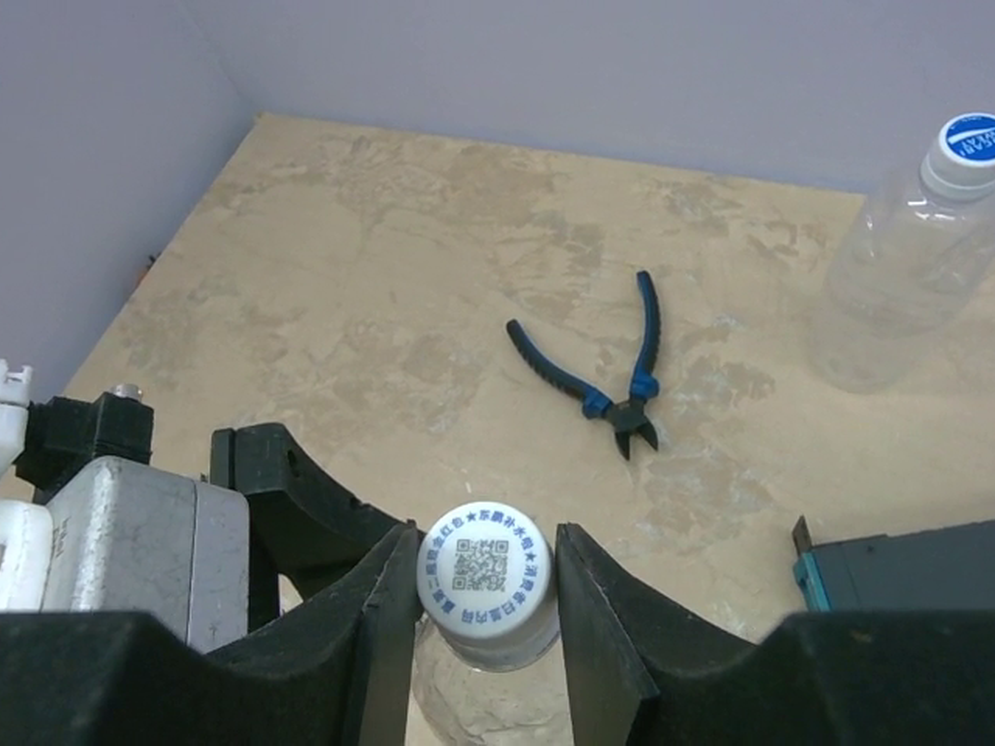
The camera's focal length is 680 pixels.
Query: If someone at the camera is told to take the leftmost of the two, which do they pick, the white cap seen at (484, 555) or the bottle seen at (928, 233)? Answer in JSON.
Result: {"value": "the white cap"}
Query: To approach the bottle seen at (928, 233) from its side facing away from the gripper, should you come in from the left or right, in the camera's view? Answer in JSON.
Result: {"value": "right"}
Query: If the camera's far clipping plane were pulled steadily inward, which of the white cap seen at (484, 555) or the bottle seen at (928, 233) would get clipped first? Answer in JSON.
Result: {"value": "the bottle"}
